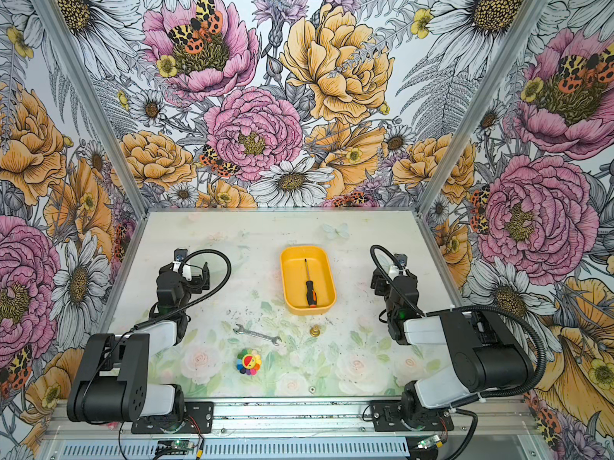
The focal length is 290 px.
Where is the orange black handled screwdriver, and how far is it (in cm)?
(312, 298), 94.5 cm
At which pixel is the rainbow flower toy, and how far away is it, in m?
(248, 359), 0.834 m
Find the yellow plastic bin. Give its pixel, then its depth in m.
(320, 267), 1.056 m
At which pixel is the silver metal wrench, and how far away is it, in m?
(241, 330), 0.904 m
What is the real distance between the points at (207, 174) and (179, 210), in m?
0.239
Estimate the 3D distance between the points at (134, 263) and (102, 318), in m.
0.209
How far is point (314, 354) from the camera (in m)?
0.861
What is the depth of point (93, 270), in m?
0.944
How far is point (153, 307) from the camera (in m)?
0.713
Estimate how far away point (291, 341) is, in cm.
88.6
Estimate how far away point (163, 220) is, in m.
1.200
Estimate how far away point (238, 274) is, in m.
1.042
